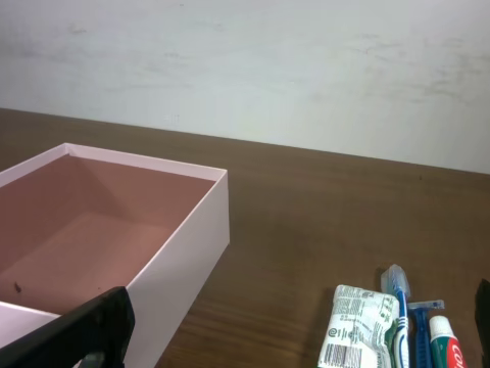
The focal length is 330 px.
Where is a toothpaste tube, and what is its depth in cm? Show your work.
Location: (444, 343)
Opposite edges: (430, 344), (458, 340)
Size in pixels = √((458 - 430)² + (344 - 340)²) = 28 px
True size ≈ 2.1 cm
Distance = focal length · true size / size in pixels = 330 · 2.1 / 28 = 24.8 cm
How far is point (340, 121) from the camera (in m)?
0.599
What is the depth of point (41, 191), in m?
0.340
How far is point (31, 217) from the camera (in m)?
0.335
